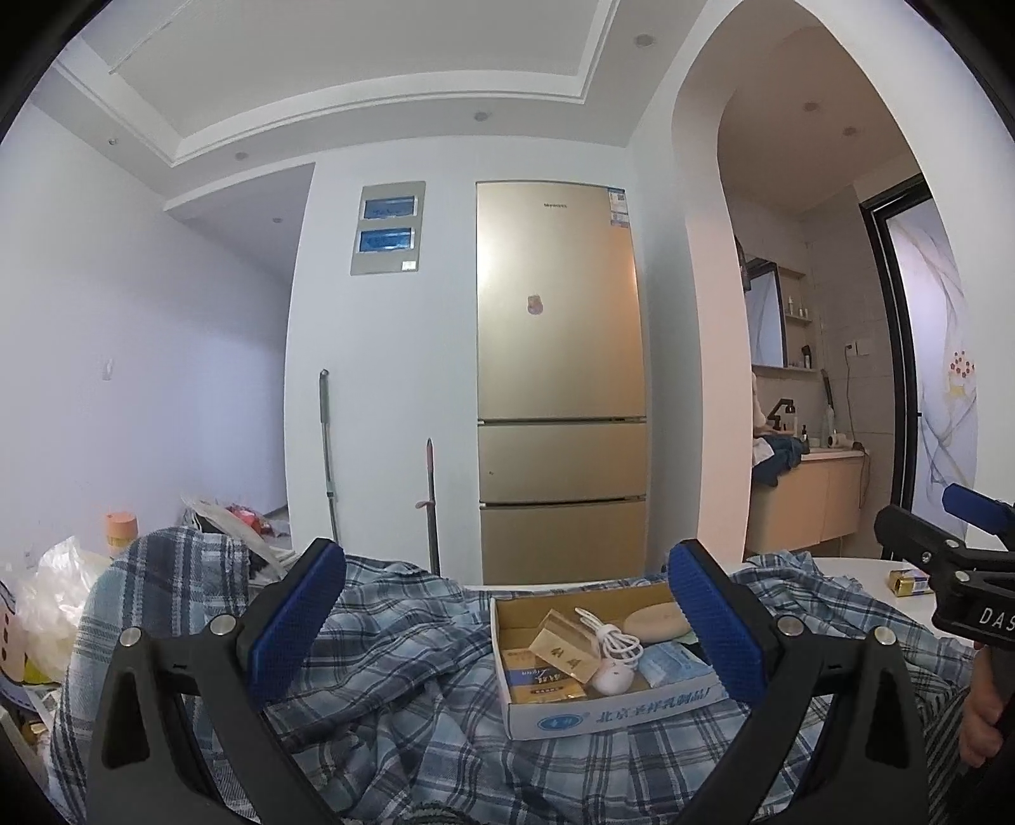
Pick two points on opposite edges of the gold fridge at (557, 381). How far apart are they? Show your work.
Physical span: about 51.2 cm
Edges: (478, 383), (643, 380)
Span in the image = sqrt((643 - 478)^2 + (383 - 380)^2) = 165 px
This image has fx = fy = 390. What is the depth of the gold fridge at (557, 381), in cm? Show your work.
Depth = focal length * physical span / span in the image = 390 * 51.2 / 165 = 121.0 cm
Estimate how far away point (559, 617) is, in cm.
32.2
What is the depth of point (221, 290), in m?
2.428
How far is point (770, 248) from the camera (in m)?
1.695
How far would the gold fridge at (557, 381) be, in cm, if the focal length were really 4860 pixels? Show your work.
Depth = focal length * physical span / span in the image = 4860 * 51.2 / 165 = 1508.1 cm
